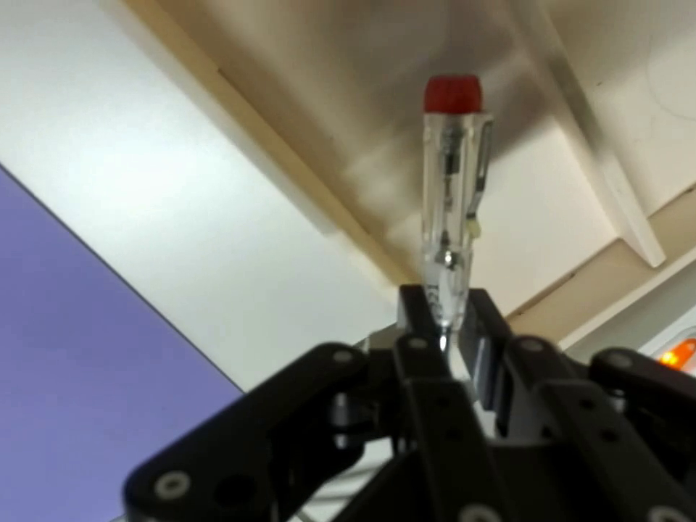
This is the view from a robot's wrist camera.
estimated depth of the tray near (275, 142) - 7.4 inches
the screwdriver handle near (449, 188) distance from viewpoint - 5.9 inches
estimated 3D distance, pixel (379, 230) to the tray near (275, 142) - 2.2 inches
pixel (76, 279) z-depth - 8.2 inches
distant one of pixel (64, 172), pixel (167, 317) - pixel (167, 317)
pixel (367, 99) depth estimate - 7.3 inches
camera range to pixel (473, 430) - 3.5 inches
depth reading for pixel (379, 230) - 8.5 inches
